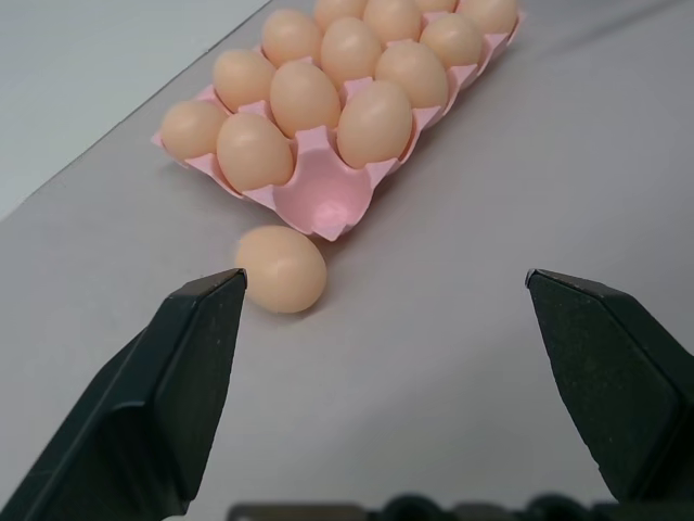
**What's the camera's distance to the surface at <643, 467>, in mm? Just the number.**
65

**Which of the two, the surface at <602, 341> or the surface at <178, 84>, is further from the camera?**
surface at <178, 84>

**What distance separates the surface at <178, 84> from the surface at <296, 70>, in mm? Just the number.**
144

